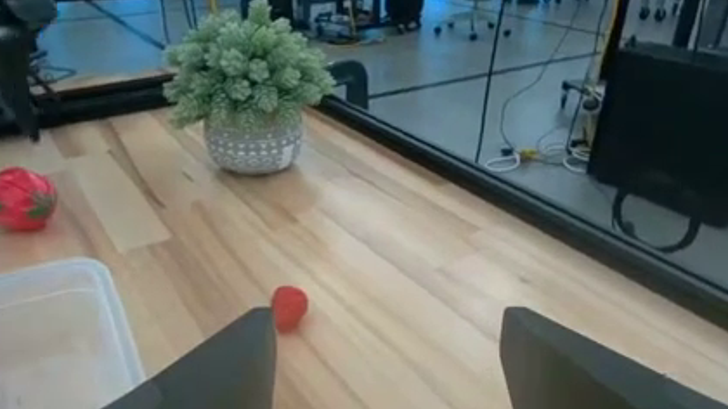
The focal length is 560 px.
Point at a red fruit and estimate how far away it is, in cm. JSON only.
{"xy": [14, 191], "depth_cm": 42.3}
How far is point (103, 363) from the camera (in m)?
0.320
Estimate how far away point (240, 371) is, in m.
0.078
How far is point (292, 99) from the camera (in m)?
0.486
